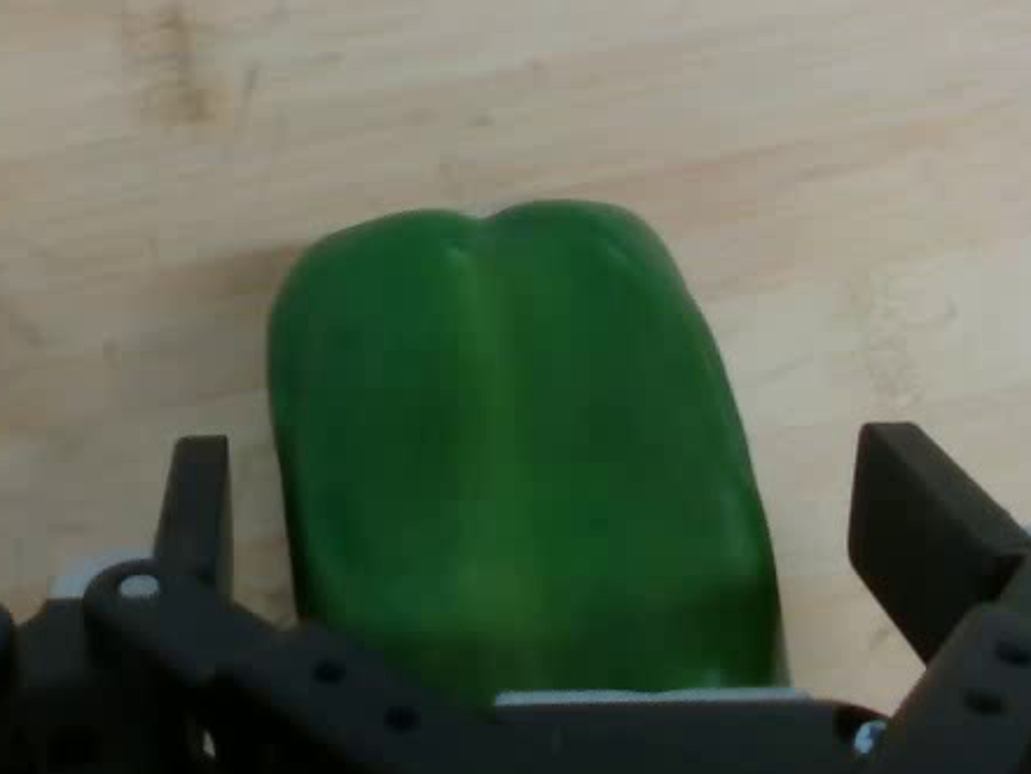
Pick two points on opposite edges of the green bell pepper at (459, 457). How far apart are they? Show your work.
Real size ≈ 5.6 cm
Endpoints: (280, 471), (742, 436)
Size in pixels = sqrt((742 - 280)^2 + (471 - 436)^2) = 463 px
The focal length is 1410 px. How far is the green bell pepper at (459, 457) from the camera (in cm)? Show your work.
Depth = focal length * real size / size in pixels = 1410 * 5.6 / 463 = 17.1 cm
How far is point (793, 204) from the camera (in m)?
0.238
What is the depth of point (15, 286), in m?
0.231
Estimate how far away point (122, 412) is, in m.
0.227
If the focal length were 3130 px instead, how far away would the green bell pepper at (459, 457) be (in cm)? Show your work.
Depth = focal length * real size / size in pixels = 3130 * 5.6 / 463 = 37.9 cm
